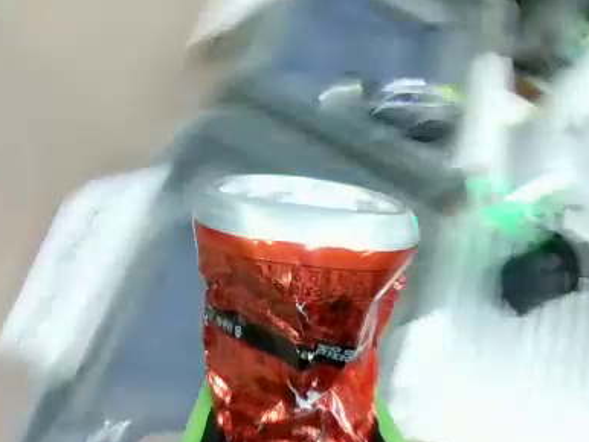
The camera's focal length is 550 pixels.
the point at column 171, row 244 depth from viewpoint:
44.0 cm
the point at column 183, row 131 z-depth:
38.0 cm
the point at column 150, row 215 camera range:
38.2 cm
camera range to the point at column 197, row 151:
41.9 cm
closer to viewer the point at column 63, row 206 vs the point at column 286, row 333:
the point at column 286, row 333
